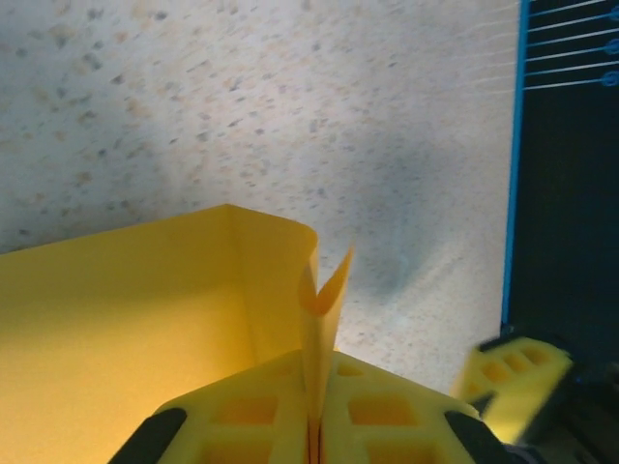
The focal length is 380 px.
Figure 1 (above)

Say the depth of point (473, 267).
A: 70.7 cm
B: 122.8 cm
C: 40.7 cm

C

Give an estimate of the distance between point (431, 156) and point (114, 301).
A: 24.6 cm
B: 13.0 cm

A

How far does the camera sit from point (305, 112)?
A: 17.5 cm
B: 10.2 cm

A

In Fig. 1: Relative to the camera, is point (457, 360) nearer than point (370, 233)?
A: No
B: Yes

A

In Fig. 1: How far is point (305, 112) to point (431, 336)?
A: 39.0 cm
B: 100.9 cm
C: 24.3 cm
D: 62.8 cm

C

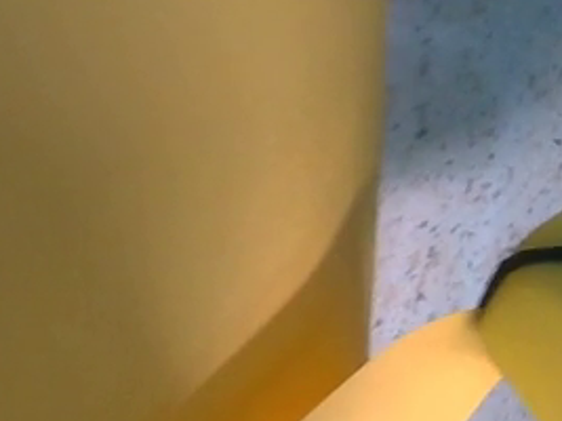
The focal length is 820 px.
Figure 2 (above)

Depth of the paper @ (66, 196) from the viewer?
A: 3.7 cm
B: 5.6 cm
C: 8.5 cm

C

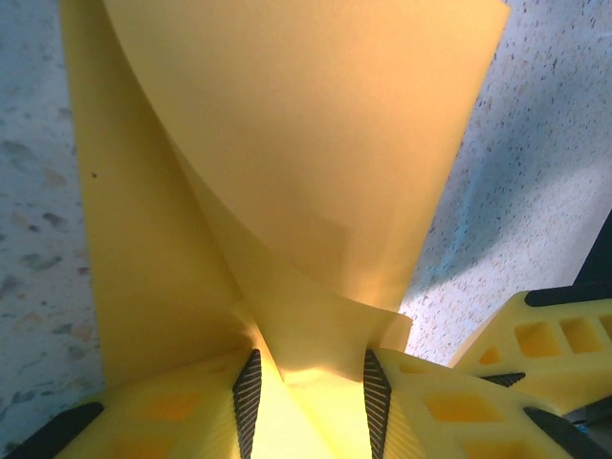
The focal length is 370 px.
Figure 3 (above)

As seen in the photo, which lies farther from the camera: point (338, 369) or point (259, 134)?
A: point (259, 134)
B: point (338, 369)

B

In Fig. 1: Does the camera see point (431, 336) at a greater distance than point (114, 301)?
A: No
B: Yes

B

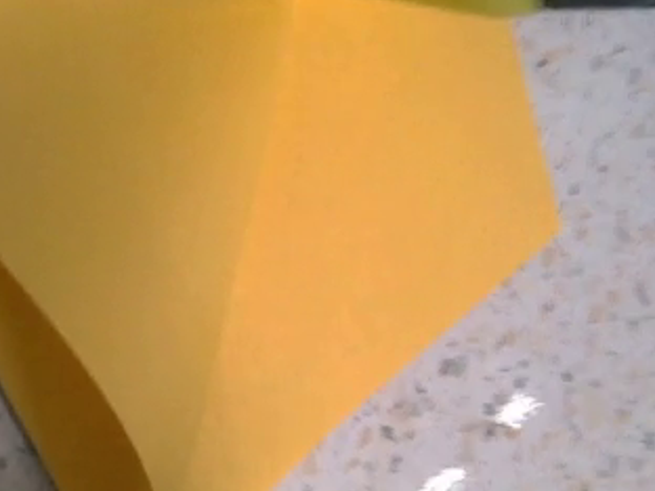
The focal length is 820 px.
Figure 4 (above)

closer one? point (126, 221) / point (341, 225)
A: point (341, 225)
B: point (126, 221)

B

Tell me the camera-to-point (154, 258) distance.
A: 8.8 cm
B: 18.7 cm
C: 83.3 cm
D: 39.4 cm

A

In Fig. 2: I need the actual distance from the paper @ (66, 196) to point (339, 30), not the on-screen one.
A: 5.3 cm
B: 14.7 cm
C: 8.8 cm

A

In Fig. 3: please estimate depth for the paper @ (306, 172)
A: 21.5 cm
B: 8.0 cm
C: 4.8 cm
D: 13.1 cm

B

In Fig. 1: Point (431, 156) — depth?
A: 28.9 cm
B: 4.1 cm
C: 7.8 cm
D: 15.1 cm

A

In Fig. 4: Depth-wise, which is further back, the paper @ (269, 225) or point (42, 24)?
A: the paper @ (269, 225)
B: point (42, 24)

A

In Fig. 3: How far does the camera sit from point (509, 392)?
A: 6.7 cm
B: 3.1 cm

A

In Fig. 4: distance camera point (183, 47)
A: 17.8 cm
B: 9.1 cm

B

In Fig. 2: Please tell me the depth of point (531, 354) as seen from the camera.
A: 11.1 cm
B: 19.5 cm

A

